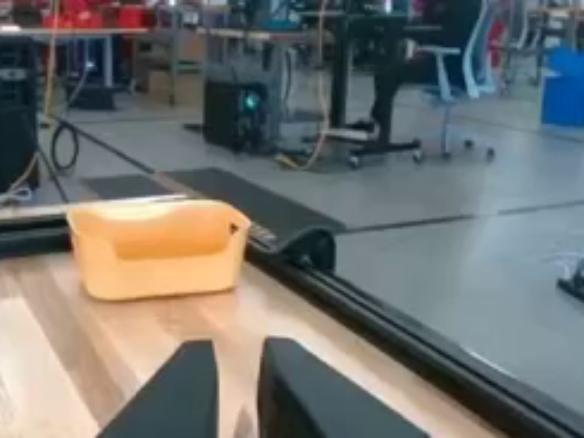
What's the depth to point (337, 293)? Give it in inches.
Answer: Depth: 26.2in.
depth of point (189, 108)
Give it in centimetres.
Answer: Point (189, 108) sits about 509.2cm away.
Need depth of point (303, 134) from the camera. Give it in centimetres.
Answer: 507.6cm, roughly.
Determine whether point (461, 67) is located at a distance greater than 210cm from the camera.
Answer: Yes
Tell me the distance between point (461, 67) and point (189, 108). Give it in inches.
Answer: They're about 66.7in apart.
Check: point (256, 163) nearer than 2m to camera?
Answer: No
